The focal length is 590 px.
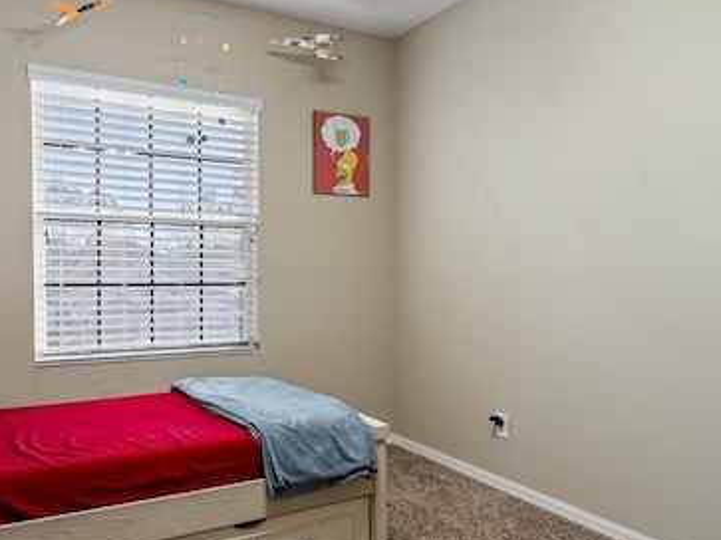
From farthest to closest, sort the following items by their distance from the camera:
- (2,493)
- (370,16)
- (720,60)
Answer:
1. (370,16)
2. (720,60)
3. (2,493)

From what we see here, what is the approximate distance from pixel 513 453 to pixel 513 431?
115 mm

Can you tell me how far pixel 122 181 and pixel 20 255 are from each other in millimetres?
633

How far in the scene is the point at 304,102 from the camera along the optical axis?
11.9 feet

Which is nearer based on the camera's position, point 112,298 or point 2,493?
point 2,493

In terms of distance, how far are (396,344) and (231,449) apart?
2129 millimetres

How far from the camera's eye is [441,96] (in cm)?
363

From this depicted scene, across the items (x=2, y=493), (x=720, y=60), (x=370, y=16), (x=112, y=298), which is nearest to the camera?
(x=2, y=493)

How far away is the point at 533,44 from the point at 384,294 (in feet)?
5.57

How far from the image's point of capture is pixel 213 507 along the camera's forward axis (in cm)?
186

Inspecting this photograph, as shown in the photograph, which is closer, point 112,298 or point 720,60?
point 720,60

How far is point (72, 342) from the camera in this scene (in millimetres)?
2898

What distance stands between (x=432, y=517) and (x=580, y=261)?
138 centimetres

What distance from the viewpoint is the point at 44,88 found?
9.38 feet

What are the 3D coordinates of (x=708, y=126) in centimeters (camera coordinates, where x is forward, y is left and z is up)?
(234, -129, 53)

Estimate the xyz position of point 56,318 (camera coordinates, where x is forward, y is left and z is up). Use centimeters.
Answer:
(286, 155, -25)

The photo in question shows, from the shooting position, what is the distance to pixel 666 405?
2.43 meters

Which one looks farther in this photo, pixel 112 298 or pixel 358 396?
pixel 358 396

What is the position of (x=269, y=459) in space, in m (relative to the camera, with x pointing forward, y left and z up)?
(1.96, 0.32, -0.66)

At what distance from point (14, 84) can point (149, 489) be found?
6.98 ft

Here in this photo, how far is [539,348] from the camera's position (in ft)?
9.75

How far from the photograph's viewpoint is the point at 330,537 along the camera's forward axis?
2.12 metres

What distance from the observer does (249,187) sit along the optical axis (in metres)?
3.45
